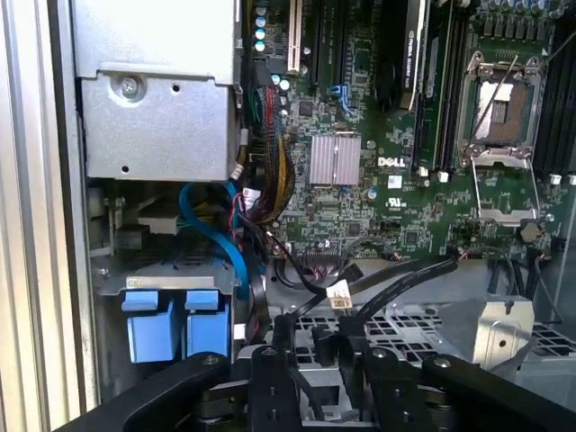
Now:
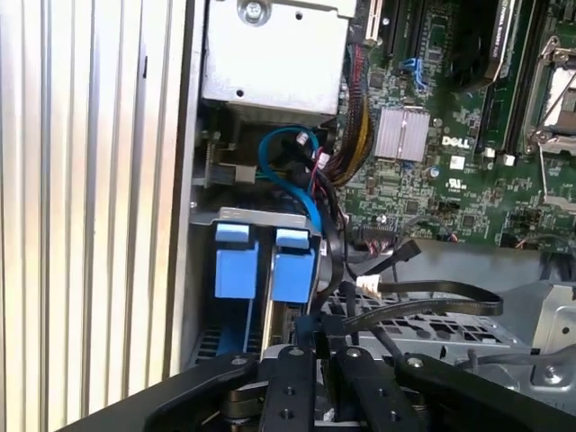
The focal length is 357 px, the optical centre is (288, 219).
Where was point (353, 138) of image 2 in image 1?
[273, 178]
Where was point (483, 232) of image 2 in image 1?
[428, 247]
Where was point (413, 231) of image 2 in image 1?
[358, 252]
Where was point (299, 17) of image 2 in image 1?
[176, 89]
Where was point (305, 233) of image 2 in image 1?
[215, 293]
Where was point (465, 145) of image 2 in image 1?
[401, 164]
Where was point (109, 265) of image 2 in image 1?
[56, 312]
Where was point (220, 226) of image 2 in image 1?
[128, 294]
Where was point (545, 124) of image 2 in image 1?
[477, 137]
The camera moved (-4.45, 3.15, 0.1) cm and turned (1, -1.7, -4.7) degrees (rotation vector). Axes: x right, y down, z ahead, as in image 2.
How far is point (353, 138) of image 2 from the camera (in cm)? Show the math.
Match in image 1: (273, 178)
Lens distortion: small
Corrected for the turn = (273, 178) rotated by (-1, 1.7, 4.7) degrees = (287, 184)
Shift in x = 287 - 353 = -66 px
Pixels from centre = 287 - 288 = -1 px
Depth = (focal length * move right - pixels from centre * move ahead) / shift = (357 * (-4.45) - (-1) * 0.1) / (-66) = (-1588.65 - (-0.1)) / (-66) = -1588.55 / (-66) = 24.1 cm
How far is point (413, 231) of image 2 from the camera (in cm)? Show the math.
Match in image 1: (358, 252)
Lens distortion: small
Corrected for the turn = (358, 252) rotated by (-1, 1.7, 4.7) degrees = (366, 265)
Shift in x = 366 - 413 = -47 px
Pixels from centre = 366 - 288 = 78 px
Depth = (focal length * move right - pixels from centre * move ahead) / shift = (357 * (-4.45) - 78 * 0.1) / (-47) = (-1588.65 - 7.8) / (-47) = -1596.45 / (-47) = 34.0 cm
